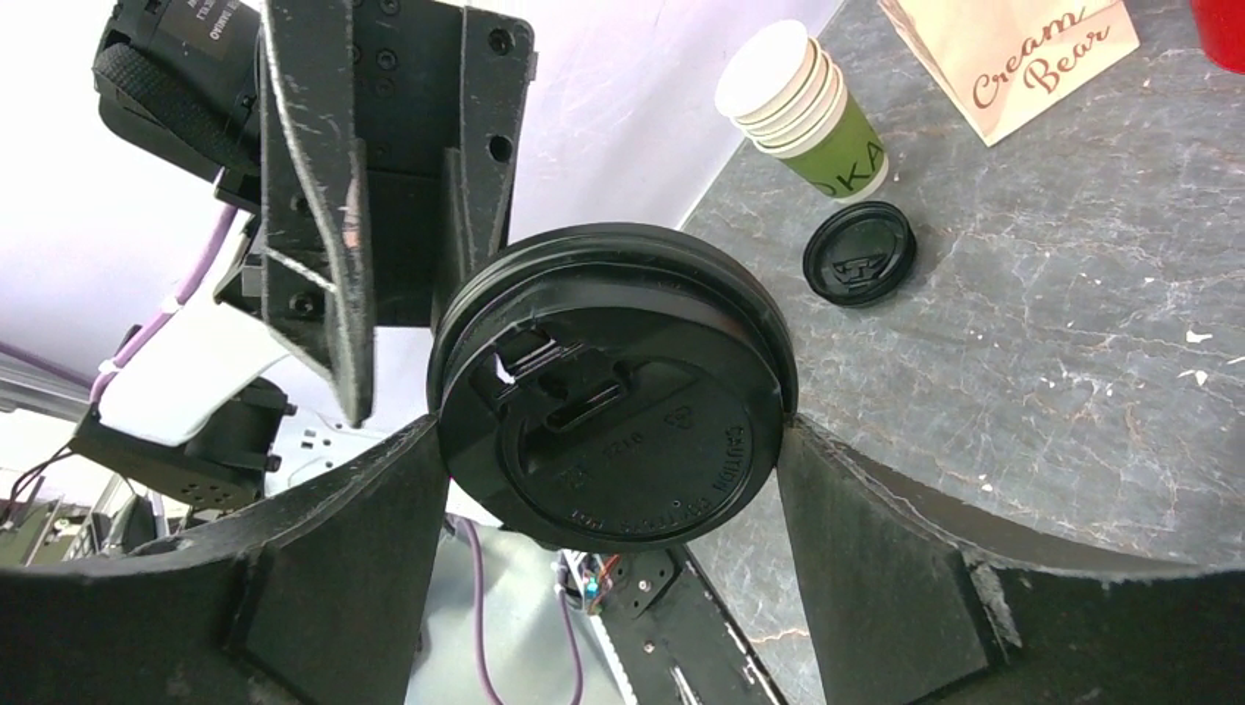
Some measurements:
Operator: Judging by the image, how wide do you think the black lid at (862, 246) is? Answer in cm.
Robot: 9.2 cm or so.
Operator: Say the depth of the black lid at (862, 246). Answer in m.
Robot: About 0.537 m.
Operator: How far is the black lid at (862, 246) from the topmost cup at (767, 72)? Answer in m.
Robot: I'd say 0.163 m.
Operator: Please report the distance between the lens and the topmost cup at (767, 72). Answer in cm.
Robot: 49.9 cm from the camera.
